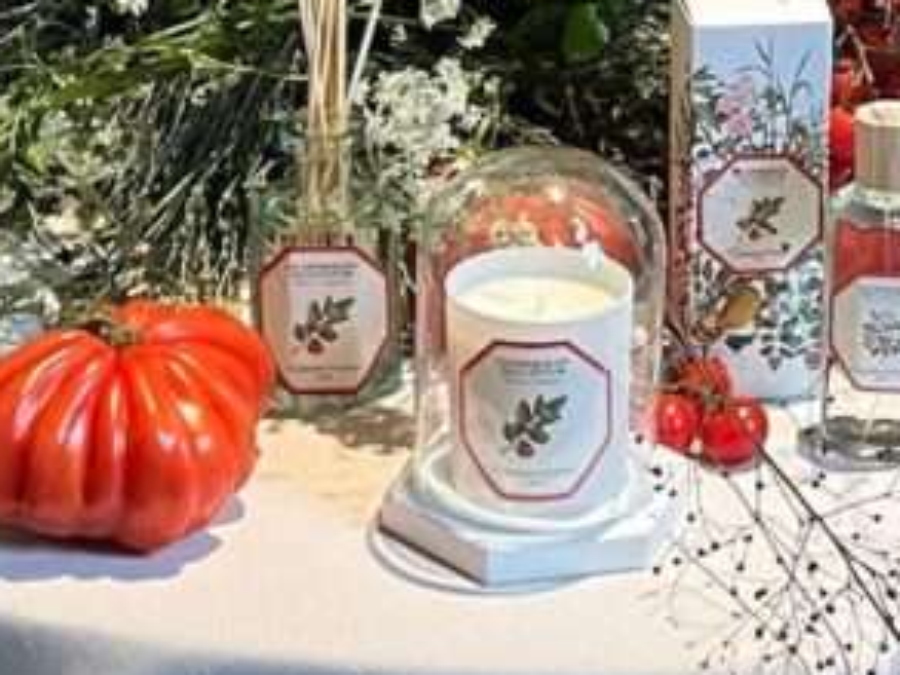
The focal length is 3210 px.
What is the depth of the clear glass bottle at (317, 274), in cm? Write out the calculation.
Edges: (315, 141), (339, 411)
Physical span ≈ 11.7 cm
Apparent span = sqrt((339 - 315)^2 + (411 - 141)^2) = 271 px
Depth = focal length * physical span / apparent span = 3210 * 11.7 / 271 = 138.6 cm
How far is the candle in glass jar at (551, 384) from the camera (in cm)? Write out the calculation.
Edges: (539, 245), (539, 518)
Physical span ≈ 10.7 cm
Apparent span = 518 - 245 = 273 px
Depth = focal length * physical span / apparent span = 3210 * 10.7 / 273 = 125.8 cm
